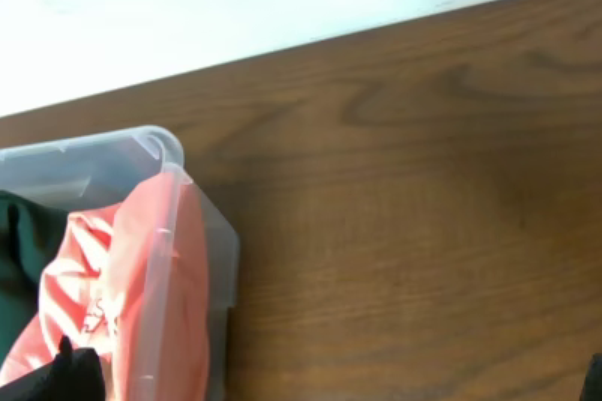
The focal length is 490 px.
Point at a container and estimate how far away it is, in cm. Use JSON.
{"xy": [77, 174], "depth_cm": 34.9}
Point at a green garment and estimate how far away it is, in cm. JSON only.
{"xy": [6, 230], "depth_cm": 31.3}
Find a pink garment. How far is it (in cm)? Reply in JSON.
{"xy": [96, 298], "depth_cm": 30.5}
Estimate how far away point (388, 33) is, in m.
0.465
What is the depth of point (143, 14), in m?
0.442
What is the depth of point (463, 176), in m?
0.393
